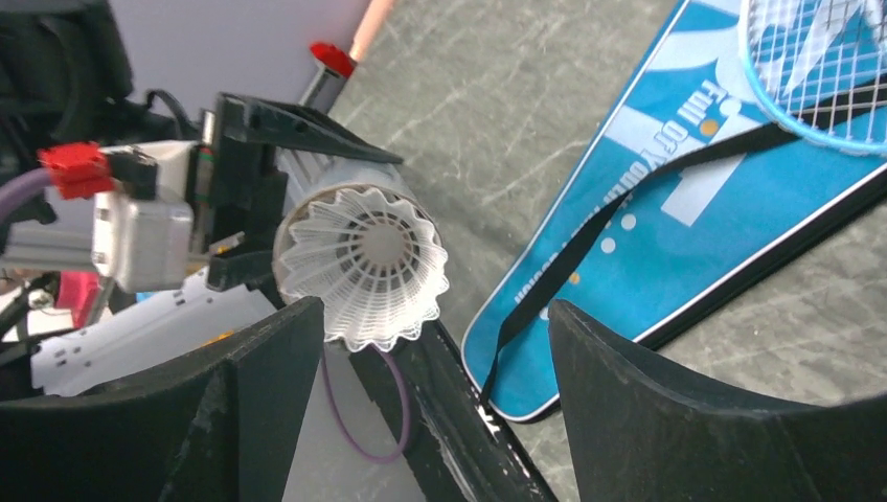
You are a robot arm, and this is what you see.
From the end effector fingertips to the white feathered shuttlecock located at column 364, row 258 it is 5 cm.
